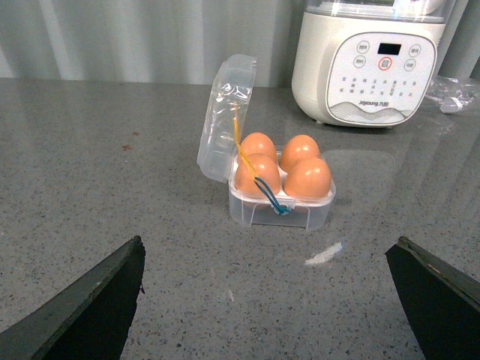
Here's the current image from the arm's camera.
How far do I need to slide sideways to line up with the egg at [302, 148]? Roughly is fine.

Right 5 centimeters

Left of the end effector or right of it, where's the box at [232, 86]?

Left

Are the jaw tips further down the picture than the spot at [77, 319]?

No

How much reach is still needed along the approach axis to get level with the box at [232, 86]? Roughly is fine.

Roughly 14 centimeters

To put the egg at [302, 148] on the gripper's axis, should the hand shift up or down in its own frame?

Down

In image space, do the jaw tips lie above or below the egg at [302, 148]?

Below

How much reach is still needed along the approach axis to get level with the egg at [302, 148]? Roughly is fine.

Roughly 20 centimeters

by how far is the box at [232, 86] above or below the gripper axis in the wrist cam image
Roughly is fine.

Up 2 centimeters

